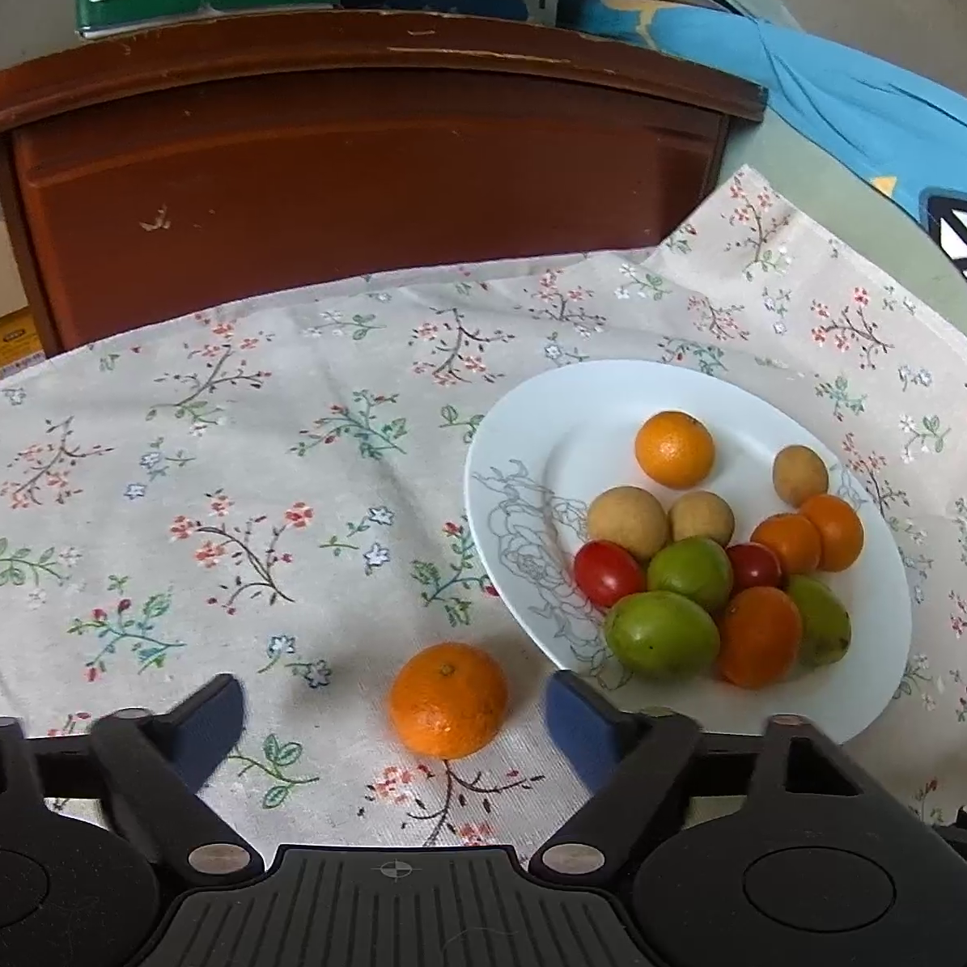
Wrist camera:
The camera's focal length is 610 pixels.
**How much jaw opening does the orange seen at (447, 699) require (cm)?**
It measures about 3.3 cm.

**i need the depth for the white plate seen at (556, 440)
[cm]**
It's 24.8 cm away.

**Straight-line distance, the orange seen at (447, 699) to the white plate seen at (556, 440) (cm)?**
I get 13.5 cm.

**What's the distance from my viewpoint to the orange seen at (447, 699) (cm)?**
Maybe 15.8 cm.

